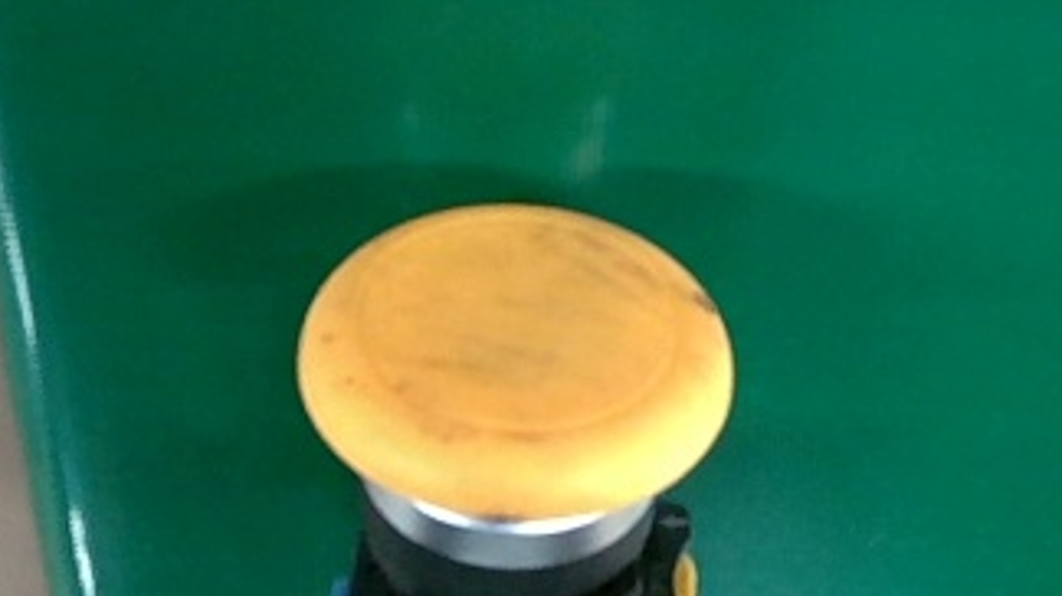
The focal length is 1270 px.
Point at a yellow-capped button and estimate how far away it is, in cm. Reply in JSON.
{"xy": [506, 358], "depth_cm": 10.9}
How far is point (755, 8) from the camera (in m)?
0.14
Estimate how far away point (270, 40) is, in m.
0.14
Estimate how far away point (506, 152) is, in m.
0.14
